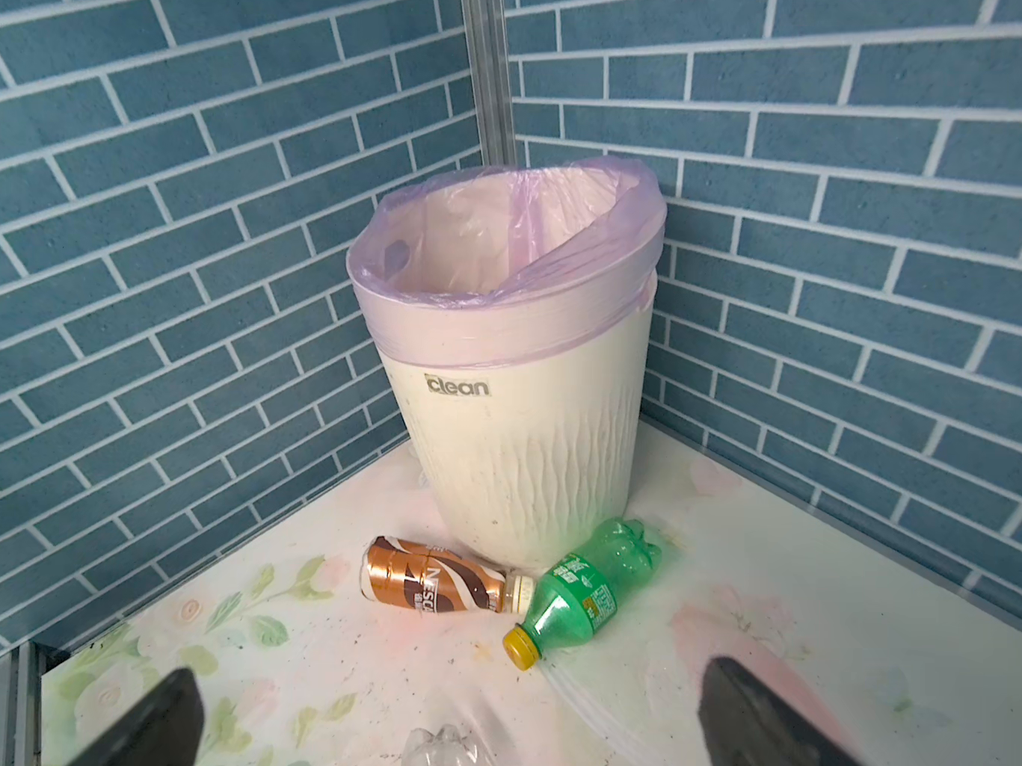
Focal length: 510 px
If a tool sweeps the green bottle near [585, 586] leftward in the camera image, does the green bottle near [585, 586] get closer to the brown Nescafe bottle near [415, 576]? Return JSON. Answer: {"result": "yes"}
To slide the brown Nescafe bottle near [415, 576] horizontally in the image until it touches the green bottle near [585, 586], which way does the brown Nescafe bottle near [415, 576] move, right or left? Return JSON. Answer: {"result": "right"}
